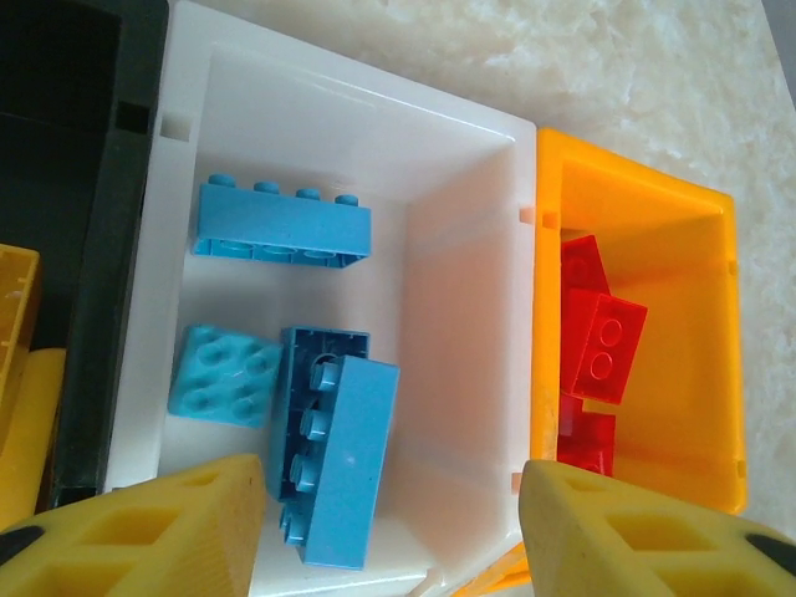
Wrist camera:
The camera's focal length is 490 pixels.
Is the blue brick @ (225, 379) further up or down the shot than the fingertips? up
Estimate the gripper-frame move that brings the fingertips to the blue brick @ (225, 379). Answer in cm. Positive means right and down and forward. (-5.8, 2.7, 7.1)
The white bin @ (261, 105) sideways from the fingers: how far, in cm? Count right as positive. -4.2
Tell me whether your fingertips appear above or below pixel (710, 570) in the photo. above
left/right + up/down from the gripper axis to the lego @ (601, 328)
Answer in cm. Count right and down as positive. (9.5, 3.7)
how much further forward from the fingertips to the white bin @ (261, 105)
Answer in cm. 9.5
